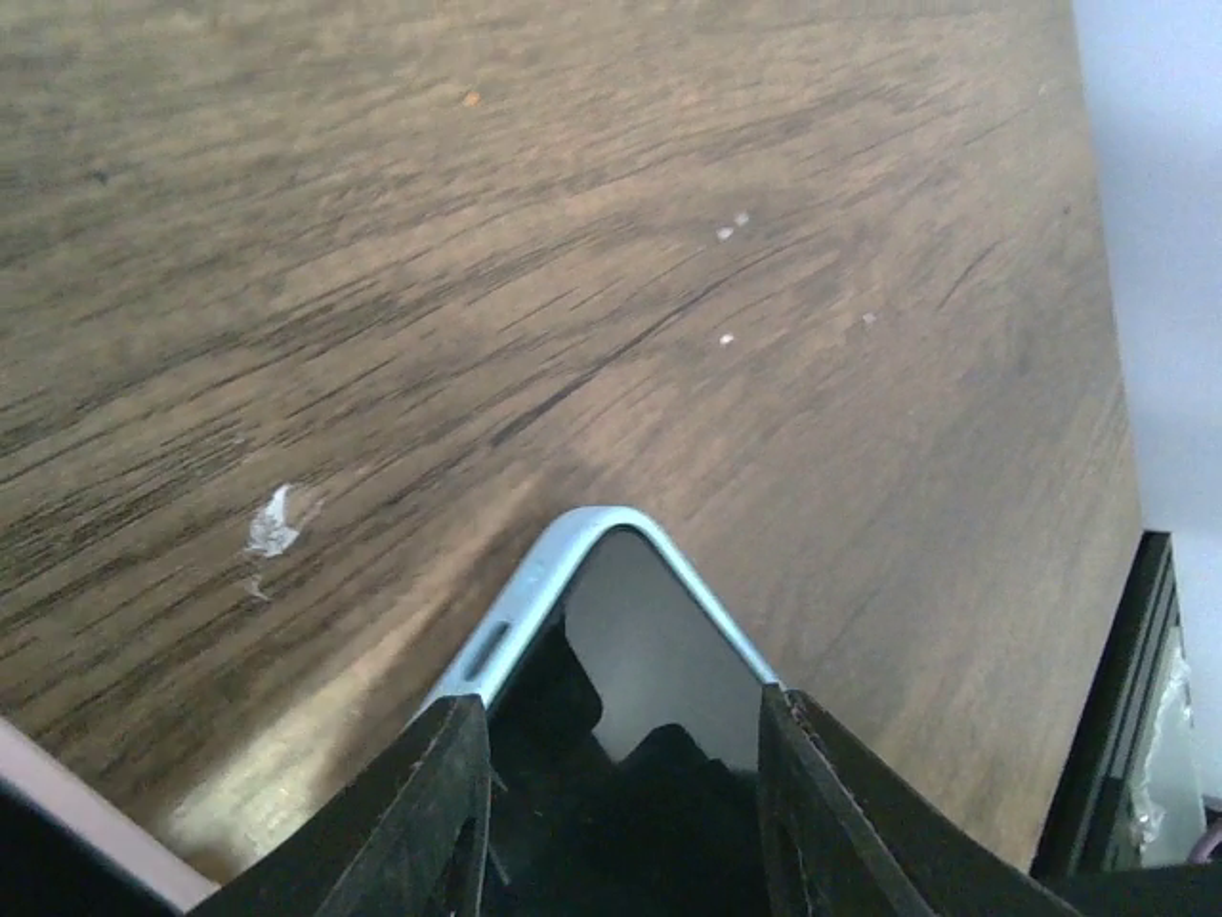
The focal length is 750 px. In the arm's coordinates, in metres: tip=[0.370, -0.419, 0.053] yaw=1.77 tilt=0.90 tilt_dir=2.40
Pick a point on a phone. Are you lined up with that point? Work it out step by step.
Phone: at (617, 679)
Where the gripper would land if it went straight down: (491, 697)
Offset right in the image: about 0.028 m
Offset up in the image: about -0.002 m
Image right, in the arm's axes = (cos(yaw), sin(yaw)) = (cos(1.77), sin(1.77)) = (-0.198, 0.980)
Image up, in the arm's axes = (-sin(yaw), cos(yaw)) = (-0.980, -0.198)
Move = offset right * image right + offset up * image up = 0.028 * (-0.198, 0.980) + (-0.002) * (-0.980, -0.198) = (-0.004, 0.028) m
Goal = tip + move = (0.370, -0.419) + (-0.004, 0.028) = (0.366, -0.391) m
Length of the move = sqrt((-0.004)^2 + 0.028^2) = 0.028 m
Lined up (within 0.02 m)? 0.028 >= 0.02, so no
